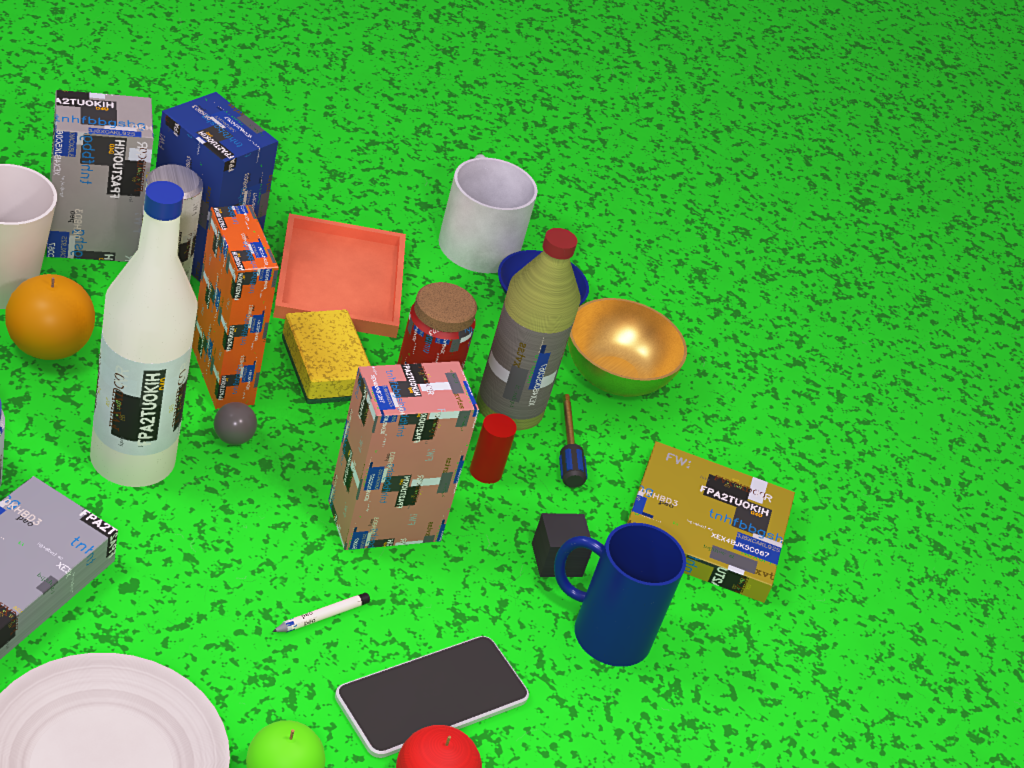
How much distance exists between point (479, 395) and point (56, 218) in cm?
44.9

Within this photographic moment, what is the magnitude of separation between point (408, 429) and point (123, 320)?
252mm

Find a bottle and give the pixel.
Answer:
(145, 352)

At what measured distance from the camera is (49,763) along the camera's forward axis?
1.395 metres

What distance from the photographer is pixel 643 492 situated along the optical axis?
1728 mm

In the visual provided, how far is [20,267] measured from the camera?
1.719 meters

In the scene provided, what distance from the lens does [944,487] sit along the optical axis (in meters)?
1.870

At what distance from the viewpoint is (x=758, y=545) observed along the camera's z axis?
1710 millimetres

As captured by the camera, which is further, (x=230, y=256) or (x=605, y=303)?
(x=605, y=303)

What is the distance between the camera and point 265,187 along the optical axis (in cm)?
181.2

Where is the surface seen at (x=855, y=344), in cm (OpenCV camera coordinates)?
(37.8, -4.3, 201.4)

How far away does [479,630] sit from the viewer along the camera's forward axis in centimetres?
159.3

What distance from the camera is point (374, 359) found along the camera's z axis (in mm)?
1820

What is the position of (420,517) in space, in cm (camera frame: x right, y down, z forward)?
(-8.1, 11.9, 162.6)

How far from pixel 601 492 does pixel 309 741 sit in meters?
0.458

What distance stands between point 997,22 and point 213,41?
116.9cm

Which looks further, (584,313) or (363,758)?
(584,313)

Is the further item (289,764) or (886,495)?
(886,495)

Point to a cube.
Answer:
[555, 537]
